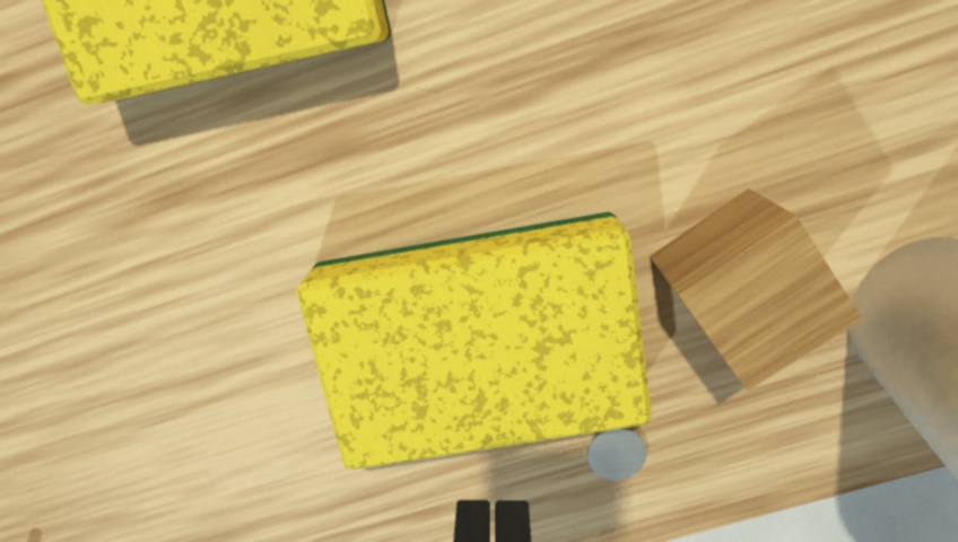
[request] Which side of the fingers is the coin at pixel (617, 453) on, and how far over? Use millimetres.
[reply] 45 millimetres right.
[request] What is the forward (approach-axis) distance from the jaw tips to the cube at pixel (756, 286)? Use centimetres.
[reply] 7.3 centimetres.
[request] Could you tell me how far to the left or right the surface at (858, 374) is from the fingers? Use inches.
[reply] 5.0 inches right.
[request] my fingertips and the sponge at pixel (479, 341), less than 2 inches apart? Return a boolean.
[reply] False
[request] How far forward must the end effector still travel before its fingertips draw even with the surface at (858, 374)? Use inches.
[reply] 4.5 inches.
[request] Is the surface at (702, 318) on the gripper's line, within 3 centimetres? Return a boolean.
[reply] False
